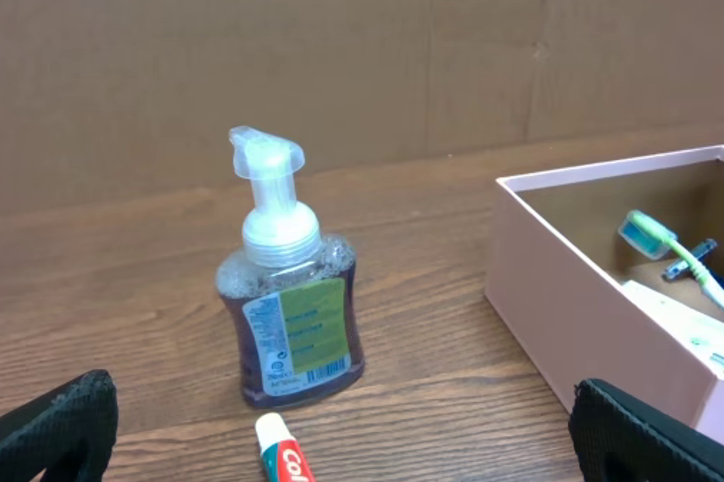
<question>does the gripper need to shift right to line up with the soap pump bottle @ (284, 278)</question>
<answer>no</answer>
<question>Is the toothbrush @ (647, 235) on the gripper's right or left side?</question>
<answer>Hmm, right.</answer>
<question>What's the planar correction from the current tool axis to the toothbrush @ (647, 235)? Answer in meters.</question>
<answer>In the tool frame, pointing the fingers straight at the toothbrush @ (647, 235) calls for a shift of 0.226 m right and 0.085 m down.</answer>
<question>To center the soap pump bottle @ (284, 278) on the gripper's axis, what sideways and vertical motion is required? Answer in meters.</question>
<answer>The gripper should go 0.034 m left and 0.062 m down.</answer>
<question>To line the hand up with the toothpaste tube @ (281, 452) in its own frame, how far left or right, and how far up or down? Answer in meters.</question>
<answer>The sideways and vertical offset from the gripper's axis to the toothpaste tube @ (281, 452) is 0.035 m left and 0.143 m down.</answer>
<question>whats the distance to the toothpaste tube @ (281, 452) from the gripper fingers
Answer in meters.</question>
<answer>Looks like 0.178 m.</answer>
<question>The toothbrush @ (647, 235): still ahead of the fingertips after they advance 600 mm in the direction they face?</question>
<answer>no</answer>
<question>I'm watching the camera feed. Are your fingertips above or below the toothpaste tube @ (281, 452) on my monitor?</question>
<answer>The fingertips appear above the toothpaste tube @ (281, 452) in the frame.</answer>
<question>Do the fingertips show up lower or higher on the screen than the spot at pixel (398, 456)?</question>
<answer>In the photo, the fingertips appear higher than the spot at pixel (398, 456).</answer>
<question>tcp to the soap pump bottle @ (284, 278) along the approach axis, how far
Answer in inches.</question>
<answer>5.7 in forward.</answer>
